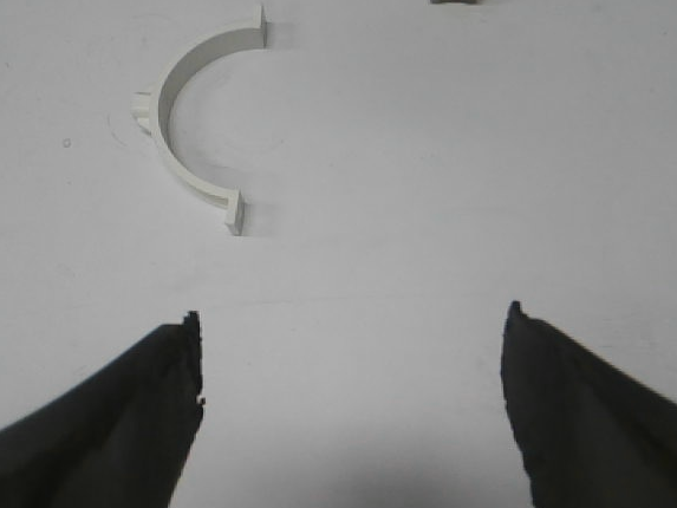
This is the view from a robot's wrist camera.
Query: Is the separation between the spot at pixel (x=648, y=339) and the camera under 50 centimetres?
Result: Yes.
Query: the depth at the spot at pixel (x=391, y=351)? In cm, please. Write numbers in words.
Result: Thirty-two centimetres.
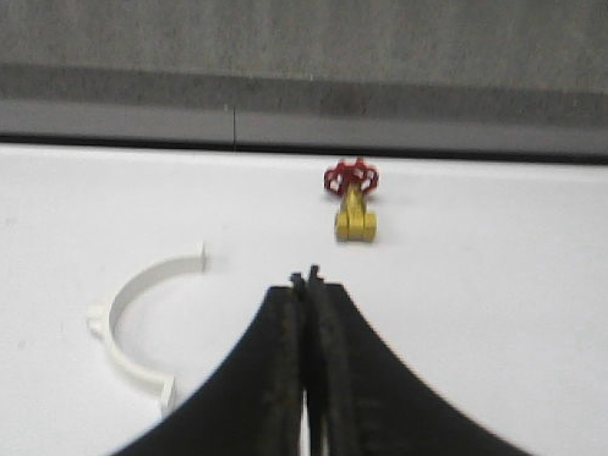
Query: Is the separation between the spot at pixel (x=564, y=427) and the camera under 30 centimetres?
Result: No.
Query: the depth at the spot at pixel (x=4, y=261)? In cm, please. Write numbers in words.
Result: Forty-eight centimetres.
